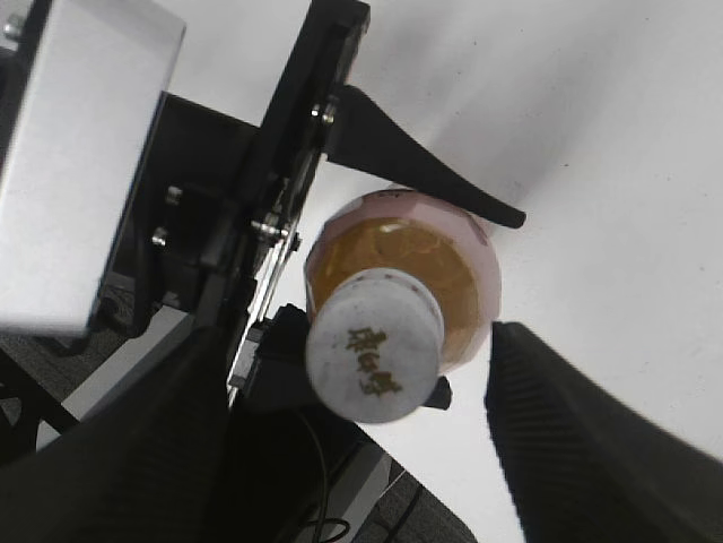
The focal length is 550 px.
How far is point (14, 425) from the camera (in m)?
0.454
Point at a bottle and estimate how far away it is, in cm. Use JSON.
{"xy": [418, 330], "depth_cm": 12.4}
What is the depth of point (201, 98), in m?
0.350
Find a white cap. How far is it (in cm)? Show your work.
Location: (375, 339)
Opposite edges: (375, 268), (375, 422)
Apparent size = 422 - 268 = 154 px
Actual size: about 3.6 cm
Depth = focal length * actual size / apparent size = 550 * 3.6 / 154 = 12.9 cm
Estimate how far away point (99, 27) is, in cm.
10.4
